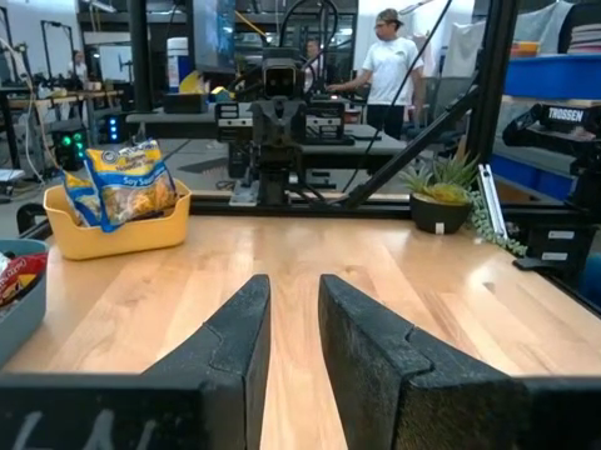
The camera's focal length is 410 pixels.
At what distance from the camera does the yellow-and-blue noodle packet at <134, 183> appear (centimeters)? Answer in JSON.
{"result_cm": 55.4}
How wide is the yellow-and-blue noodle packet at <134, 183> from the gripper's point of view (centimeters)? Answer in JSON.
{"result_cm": 10.4}
